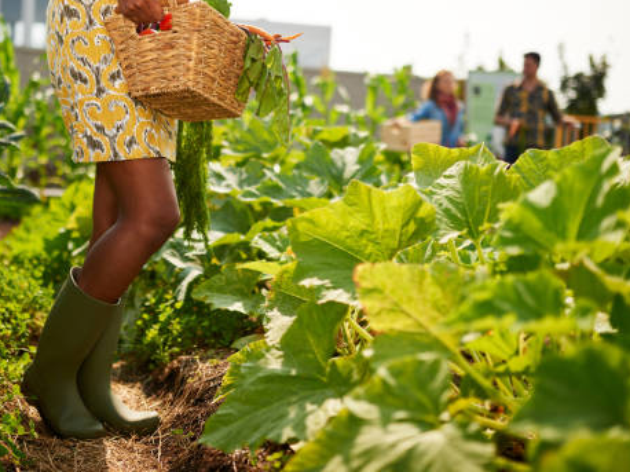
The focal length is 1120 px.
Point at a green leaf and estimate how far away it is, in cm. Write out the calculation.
Position in the image: (285, 385)
Opposite edges: (216, 447), (344, 313)
Size in pixels = sqrt((344 - 216)**2 + (447 - 313)**2) = 185 px
Physical size ~ 34.8 cm
Distance from the camera = focal length * physical size / size in pixels = 1120 * 34.8 / 185 = 210.7 cm
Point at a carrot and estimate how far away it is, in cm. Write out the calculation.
Position in the image: (267, 35)
Opposite edges: (237, 25), (300, 35)
Size in pixels = sqrt((300 - 237)**2 + (35 - 25)**2) = 64 px
Physical size ~ 14.5 cm
Distance from the camera = focal length * physical size / size in pixels = 1120 * 14.5 / 64 = 253.8 cm
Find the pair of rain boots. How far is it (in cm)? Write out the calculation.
Position in the image: (80, 368)
Opposite edges: (70, 269), (91, 438)
Size in pixels = sqrt((91 - 70)**2 + (438 - 269)**2) = 170 px
Physical size ~ 38.8 cm
Distance from the camera = focal length * physical size / size in pixels = 1120 * 38.8 / 170 = 255.6 cm
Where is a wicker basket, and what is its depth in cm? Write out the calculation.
Position in the image: (183, 62)
Opposite edges: (106, 28), (237, 83)
Size in pixels = sqrt((237 - 106)**2 + (83 - 28)**2) = 142 px
Physical size ~ 29.5 cm
Distance from the camera = focal length * physical size / size in pixels = 1120 * 29.5 / 142 = 232.7 cm
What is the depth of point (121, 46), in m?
2.367
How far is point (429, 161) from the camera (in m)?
2.456
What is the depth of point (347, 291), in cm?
207.5
